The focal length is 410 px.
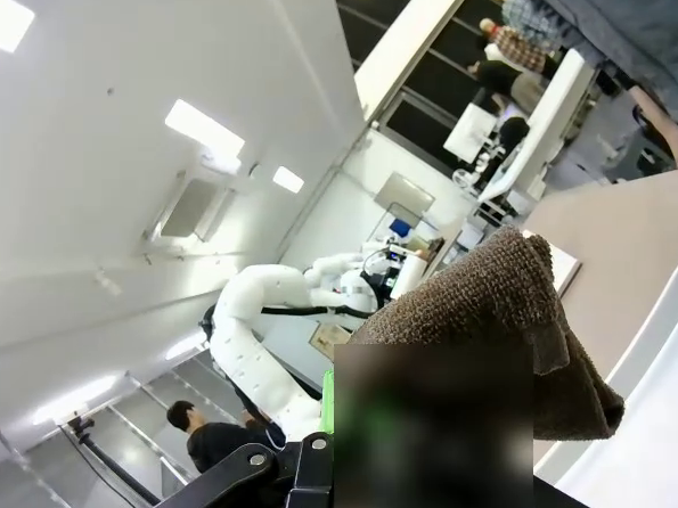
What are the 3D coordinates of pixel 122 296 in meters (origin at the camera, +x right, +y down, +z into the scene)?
(-1.671, 0.317, 2.920)

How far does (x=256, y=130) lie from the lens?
3.412 m

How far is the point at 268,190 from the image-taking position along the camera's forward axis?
14.333 feet

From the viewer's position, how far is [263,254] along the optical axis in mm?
5421

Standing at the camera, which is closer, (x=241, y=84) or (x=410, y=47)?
(x=241, y=84)

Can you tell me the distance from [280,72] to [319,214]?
300.1 centimetres

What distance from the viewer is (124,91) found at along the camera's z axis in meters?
1.871

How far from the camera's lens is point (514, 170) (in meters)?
1.654

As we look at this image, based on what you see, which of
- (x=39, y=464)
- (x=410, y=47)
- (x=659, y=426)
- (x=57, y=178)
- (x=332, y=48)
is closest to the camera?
(x=659, y=426)

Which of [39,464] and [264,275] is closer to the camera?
[264,275]

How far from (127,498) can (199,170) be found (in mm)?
2618

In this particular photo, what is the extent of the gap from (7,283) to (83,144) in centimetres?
84.9

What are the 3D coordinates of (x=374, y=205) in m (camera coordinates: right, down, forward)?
(0.505, -0.694, 5.940)

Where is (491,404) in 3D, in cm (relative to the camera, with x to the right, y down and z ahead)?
(3.2, 3.2, 8.0)

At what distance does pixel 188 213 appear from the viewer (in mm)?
3198

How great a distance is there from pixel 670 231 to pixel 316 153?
15.907ft

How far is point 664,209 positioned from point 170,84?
2419 mm

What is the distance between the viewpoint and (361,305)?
1.177 metres

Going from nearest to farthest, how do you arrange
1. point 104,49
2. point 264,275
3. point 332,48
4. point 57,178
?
1. point 264,275
2. point 104,49
3. point 57,178
4. point 332,48

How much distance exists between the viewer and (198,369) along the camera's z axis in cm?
456.2

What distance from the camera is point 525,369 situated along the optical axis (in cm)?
8.4

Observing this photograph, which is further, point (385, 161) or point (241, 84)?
point (385, 161)

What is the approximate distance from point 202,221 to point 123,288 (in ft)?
3.026
